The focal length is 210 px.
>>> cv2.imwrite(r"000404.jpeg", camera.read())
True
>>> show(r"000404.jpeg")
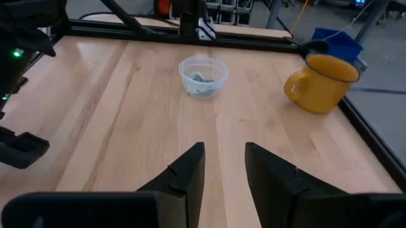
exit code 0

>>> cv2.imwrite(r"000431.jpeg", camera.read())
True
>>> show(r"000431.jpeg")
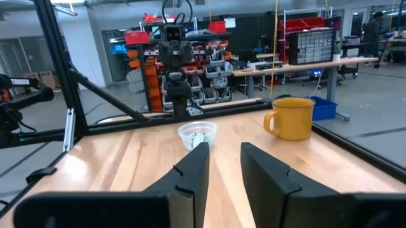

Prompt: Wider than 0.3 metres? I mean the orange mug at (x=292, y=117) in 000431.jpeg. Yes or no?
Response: No.

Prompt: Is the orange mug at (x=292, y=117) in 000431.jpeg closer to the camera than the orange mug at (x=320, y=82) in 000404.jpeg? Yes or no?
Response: No.

